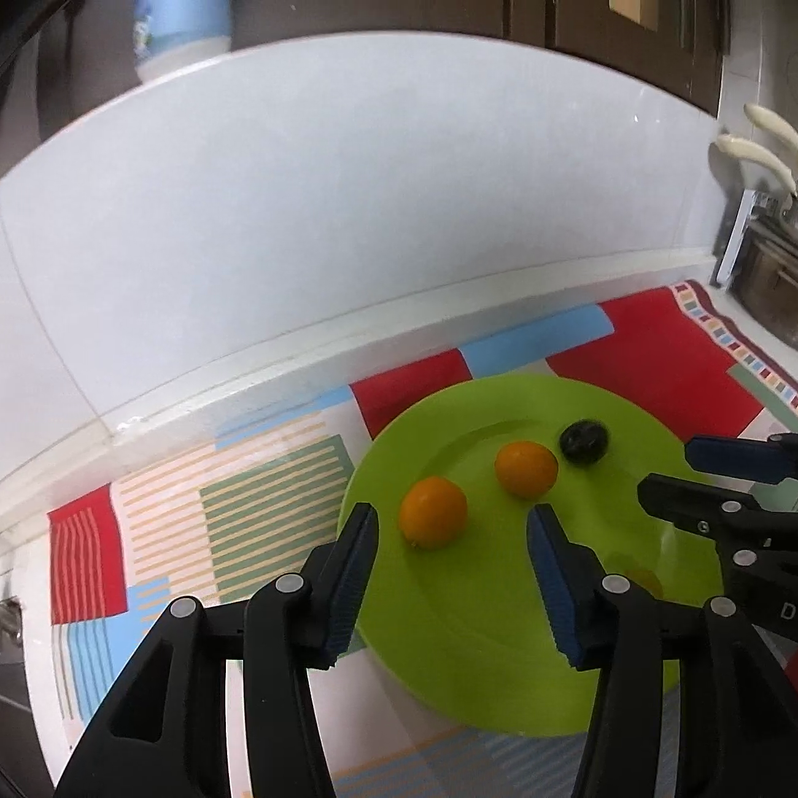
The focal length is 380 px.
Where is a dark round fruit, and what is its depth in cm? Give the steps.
Pixel: (584, 441)
Edges: (566, 460), (603, 424)
Apparent size = sqrt((603 - 566)**2 + (460 - 424)**2) = 52 px
Physical size ~ 3.2 cm
Depth = focal length * physical size / apparent size = 380 * 3.2 / 52 = 23.4 cm
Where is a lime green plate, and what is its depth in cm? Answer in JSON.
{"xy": [488, 663], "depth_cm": 14.3}
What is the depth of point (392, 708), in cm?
13.5
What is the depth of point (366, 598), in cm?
15.7
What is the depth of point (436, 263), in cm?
25.0
